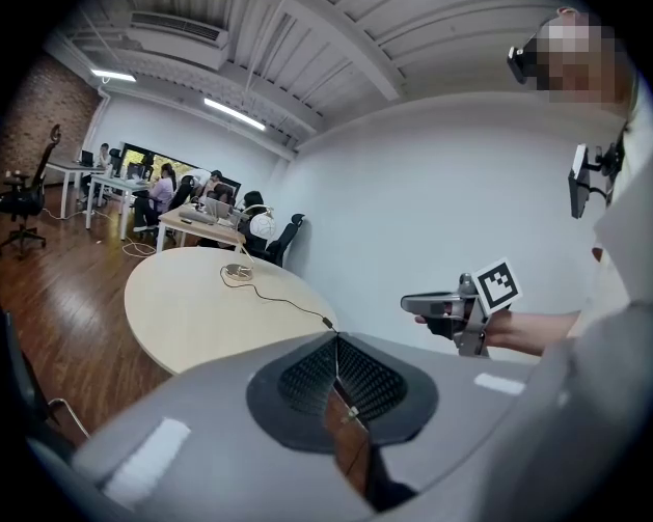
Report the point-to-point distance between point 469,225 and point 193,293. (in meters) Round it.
1.4
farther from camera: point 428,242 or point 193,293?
point 428,242
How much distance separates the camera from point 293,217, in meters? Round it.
2.0
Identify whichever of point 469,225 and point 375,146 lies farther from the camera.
point 375,146
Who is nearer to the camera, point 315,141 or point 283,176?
point 315,141
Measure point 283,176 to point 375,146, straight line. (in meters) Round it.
2.6
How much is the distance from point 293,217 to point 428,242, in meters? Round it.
1.7
